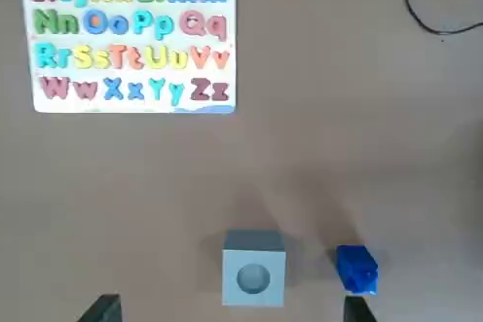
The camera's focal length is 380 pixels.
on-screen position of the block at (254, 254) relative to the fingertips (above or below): above
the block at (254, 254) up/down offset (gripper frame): 10.5 cm down
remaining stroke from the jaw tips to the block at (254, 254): 37.7 cm
